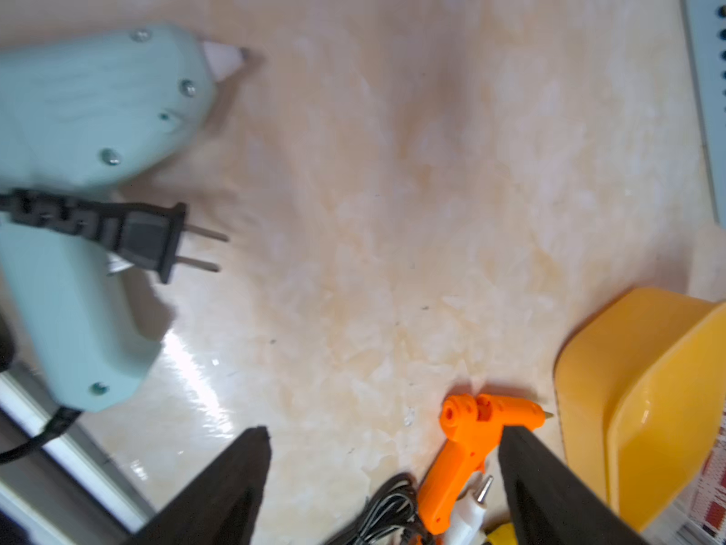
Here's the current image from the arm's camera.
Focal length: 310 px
Measuring x from the photo's centre, increasing to the left, is the pale-blue glue gun located at (65, 116)'s horizontal error positive or negative?

positive

If the left and right halves of the photo were swapped, would the pale-blue glue gun located at (65, 116) end up in the left half?

no

During a left-to-right gripper sweep in the camera's view, is the orange glue gun located at (473, 418) reached before or after the gripper's present spot?

after

Adding atmospheric haze in post, where far objects fade toward gray, which of the pale-blue glue gun located at (65, 116) or the orange glue gun located at (473, 418) would fade more toward gray?

the orange glue gun

If the camera's view of one object were obstructed by the other after lining them up, which would be doing the obstructing, the orange glue gun located at (473, 418) or the pale-blue glue gun located at (65, 116)?

the pale-blue glue gun

